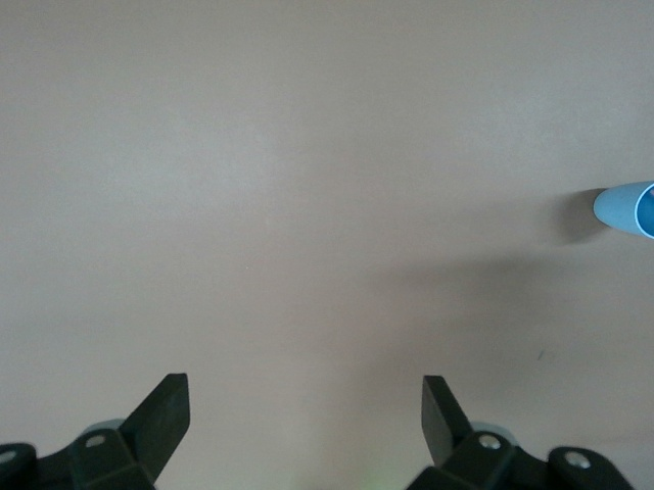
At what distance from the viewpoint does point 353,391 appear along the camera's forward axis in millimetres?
659

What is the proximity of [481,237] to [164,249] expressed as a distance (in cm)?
50.1

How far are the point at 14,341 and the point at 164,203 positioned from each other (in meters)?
0.352

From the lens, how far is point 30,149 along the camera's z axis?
0.607 metres

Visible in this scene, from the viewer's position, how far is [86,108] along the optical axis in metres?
0.596

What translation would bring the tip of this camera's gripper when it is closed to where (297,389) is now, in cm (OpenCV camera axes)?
(-4.4, 17.2, 49.6)

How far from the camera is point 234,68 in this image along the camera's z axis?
583mm

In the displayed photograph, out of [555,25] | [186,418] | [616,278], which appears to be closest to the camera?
[186,418]

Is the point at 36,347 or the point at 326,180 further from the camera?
the point at 36,347

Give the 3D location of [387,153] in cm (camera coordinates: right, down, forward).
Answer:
(8.7, -14.5, 59.9)

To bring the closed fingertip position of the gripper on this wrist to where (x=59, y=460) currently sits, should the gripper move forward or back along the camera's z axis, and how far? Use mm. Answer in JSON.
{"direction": "back", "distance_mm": 59}

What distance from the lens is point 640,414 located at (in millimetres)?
657

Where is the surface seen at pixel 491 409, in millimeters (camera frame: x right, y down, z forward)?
(270, 270, 661)

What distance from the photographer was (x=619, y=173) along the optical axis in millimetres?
596

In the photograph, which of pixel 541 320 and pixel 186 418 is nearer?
pixel 186 418

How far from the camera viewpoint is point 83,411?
67.4cm

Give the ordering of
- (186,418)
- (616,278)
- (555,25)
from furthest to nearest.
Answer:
(616,278), (555,25), (186,418)

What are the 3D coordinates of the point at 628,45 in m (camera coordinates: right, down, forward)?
(0.432, -0.295, 0.569)

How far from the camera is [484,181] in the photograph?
0.603 m

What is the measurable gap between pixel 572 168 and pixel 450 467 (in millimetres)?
628

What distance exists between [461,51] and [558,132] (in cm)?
18.9

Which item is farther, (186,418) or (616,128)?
(616,128)

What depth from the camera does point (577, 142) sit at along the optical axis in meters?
0.591

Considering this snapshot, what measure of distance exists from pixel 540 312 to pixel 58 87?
32.45 inches

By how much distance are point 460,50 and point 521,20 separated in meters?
0.095

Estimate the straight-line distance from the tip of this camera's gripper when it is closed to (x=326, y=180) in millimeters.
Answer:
473

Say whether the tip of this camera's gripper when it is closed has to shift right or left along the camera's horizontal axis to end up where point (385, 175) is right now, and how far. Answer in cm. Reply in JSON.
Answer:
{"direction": "right", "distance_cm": 9.5}
